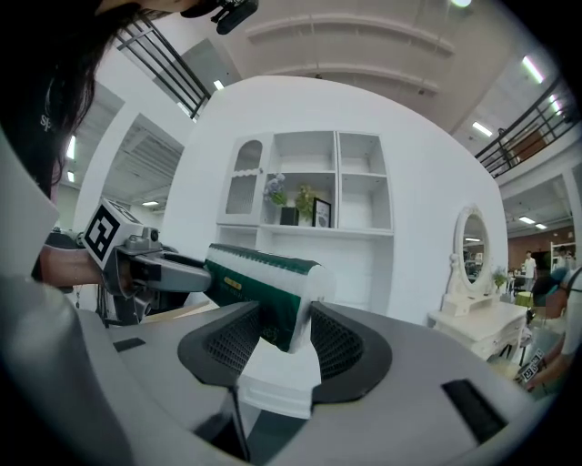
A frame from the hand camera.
(1) how far is the surface at (248,182) from the pack seen at (263,274) in real life
No need to be exact.
Solution: I'd say 780 mm.
(2) Please report the distance between the lens and the pack seen at (263,274). No need to be exact.
Solution: It's roughly 108 mm from the lens.
(3) How much more remote from the camera is the surface at (412,247) than the surface at (386,305)? No need to be exact.
Solution: Depth difference is 179 mm.
(4) Answer this for the image: the surface at (248,182) closer to the camera than the surface at (287,146)? Yes or no?
Solution: Yes
(5) How far does the surface at (228,221) lie from the point of view of this shot? No need to be exact.
Solution: About 759 mm.
(6) At what distance from the camera does the surface at (277,194) appear? No need to be exact.
Solution: Approximately 729 mm.
(7) how far away is the surface at (289,219) from the camera in this shot
No need to be exact.
Solution: Looks like 765 mm.
